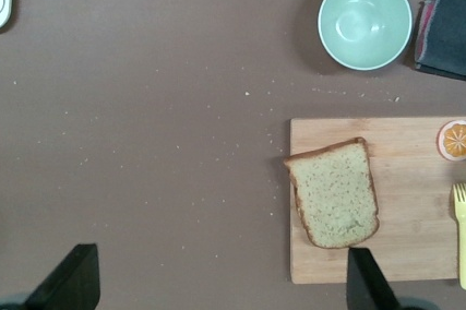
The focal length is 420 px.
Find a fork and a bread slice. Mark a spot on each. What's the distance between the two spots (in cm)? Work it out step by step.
Fork: at (462, 197), depth ≈ 58.6 cm
Bread slice: at (331, 177), depth ≈ 57.0 cm
Difference in the image plane ≈ 18.9 cm
Depth difference = 58.6 − 57.0 = 1.6 cm
Total distance = √(difference in the image plane² + depth difference²) = √(18.9² + 1.6²) = 19.0 cm
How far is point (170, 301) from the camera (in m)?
0.614
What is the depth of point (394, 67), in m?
0.591
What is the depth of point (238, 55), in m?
0.585
